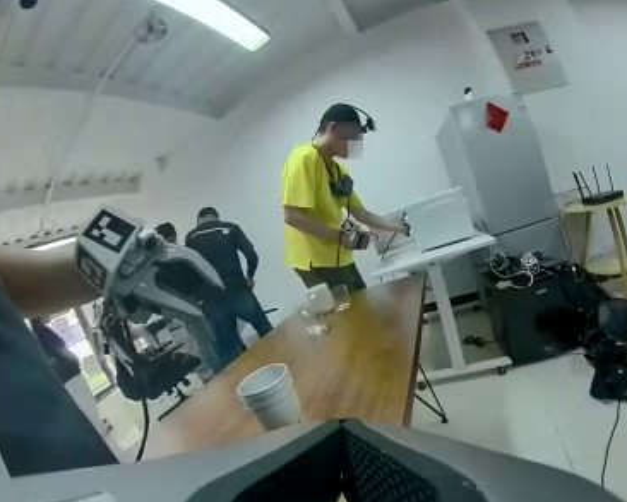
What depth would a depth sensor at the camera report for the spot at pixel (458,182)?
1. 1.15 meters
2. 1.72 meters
2

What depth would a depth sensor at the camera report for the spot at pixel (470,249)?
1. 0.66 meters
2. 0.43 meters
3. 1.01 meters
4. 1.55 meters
3

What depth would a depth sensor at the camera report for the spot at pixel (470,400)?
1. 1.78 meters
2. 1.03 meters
2

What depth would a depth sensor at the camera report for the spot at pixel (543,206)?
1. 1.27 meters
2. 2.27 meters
1

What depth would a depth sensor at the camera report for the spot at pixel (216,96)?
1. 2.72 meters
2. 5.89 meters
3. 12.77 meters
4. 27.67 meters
1

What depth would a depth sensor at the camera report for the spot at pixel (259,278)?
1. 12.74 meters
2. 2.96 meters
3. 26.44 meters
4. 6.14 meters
2

